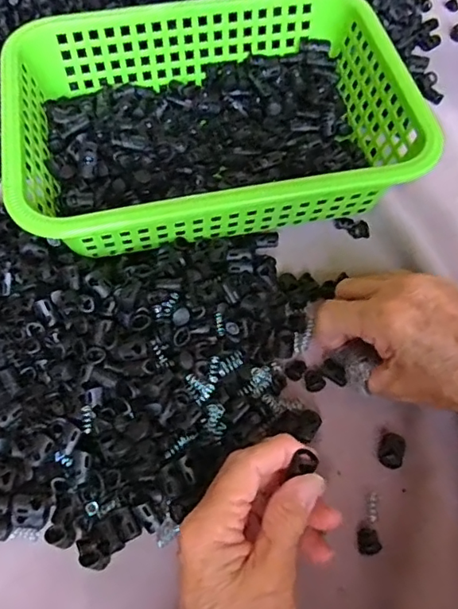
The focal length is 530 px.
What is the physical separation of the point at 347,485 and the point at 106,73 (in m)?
0.389

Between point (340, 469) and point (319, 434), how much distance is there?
26 millimetres

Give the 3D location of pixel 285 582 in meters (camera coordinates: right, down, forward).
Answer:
(0.026, 0.129, 0.246)

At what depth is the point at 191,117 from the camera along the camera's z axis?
18.47 inches

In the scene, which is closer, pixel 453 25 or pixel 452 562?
pixel 452 562

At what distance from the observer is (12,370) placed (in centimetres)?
34.6

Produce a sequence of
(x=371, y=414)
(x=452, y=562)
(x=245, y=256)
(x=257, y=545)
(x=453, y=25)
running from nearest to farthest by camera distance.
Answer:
(x=257, y=545) < (x=452, y=562) < (x=371, y=414) < (x=245, y=256) < (x=453, y=25)

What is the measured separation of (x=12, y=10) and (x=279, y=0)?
0.255 meters

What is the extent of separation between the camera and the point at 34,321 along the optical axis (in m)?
0.361

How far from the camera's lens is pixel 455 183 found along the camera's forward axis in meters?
0.463

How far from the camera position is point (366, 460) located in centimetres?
33.6

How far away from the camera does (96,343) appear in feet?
1.104

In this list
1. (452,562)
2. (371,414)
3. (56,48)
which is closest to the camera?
(452,562)

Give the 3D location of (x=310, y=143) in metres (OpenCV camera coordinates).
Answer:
(0.068, -0.135, 0.444)

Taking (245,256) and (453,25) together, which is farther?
(453,25)

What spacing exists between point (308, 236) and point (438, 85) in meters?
0.238

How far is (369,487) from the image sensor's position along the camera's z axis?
1.075 feet

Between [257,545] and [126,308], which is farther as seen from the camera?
[126,308]

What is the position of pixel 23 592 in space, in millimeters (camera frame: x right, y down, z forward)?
(-118, 166, 300)

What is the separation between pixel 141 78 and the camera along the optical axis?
1.551ft

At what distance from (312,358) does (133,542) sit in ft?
0.552

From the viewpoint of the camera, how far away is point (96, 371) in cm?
33.1

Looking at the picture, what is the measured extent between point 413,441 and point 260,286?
148 millimetres
